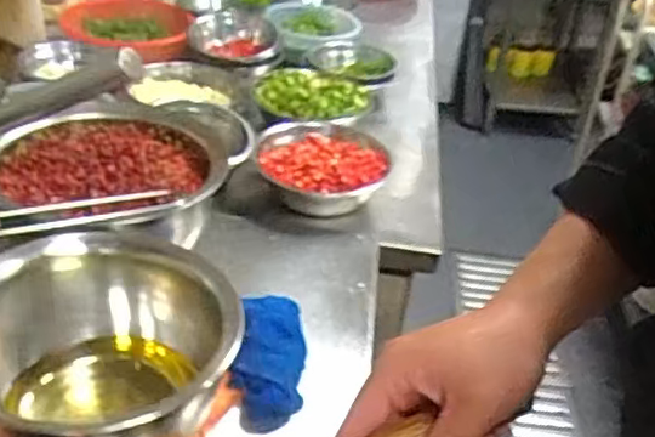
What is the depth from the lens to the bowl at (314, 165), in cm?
116.0
